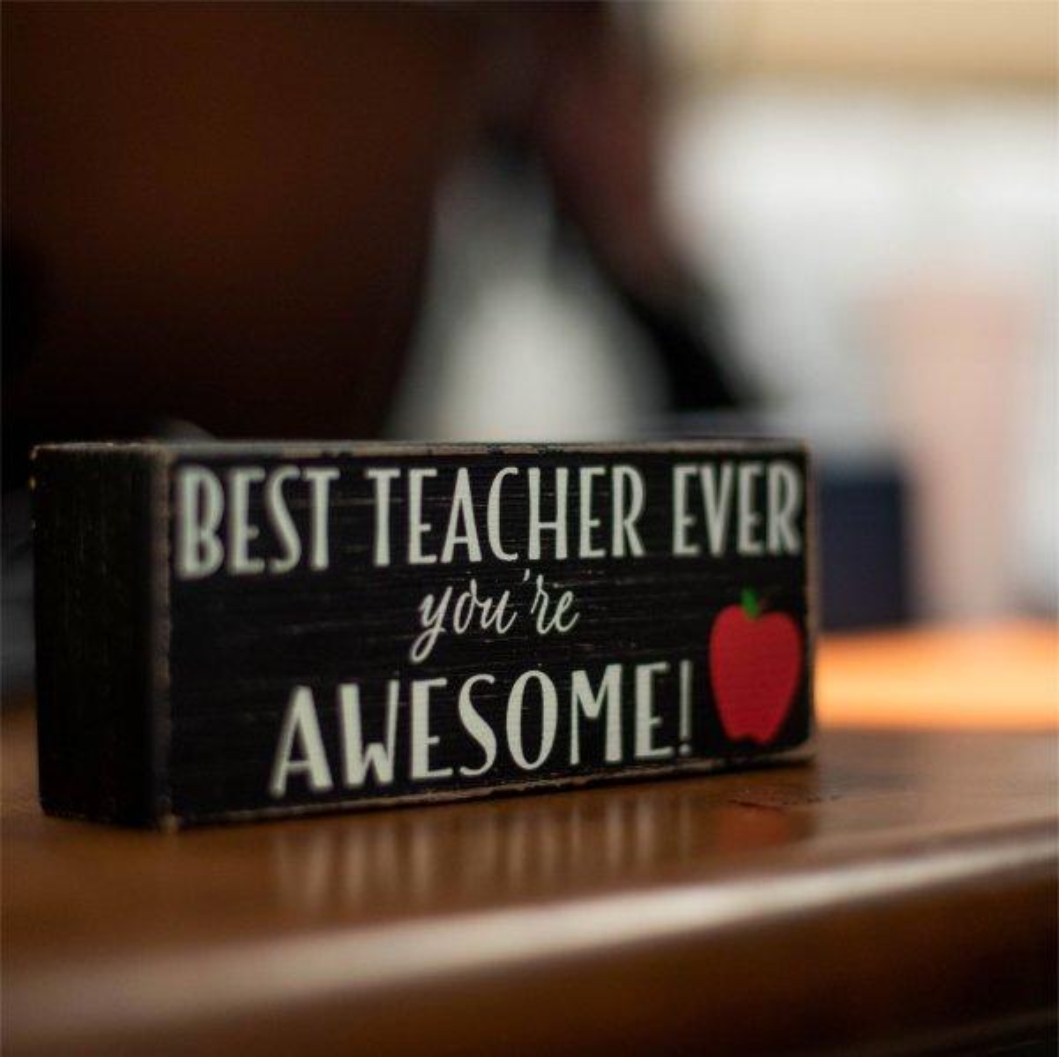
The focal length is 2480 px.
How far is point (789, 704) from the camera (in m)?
0.69
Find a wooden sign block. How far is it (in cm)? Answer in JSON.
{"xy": [412, 622], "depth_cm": 61.3}
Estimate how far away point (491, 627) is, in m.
0.63
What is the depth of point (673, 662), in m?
0.66
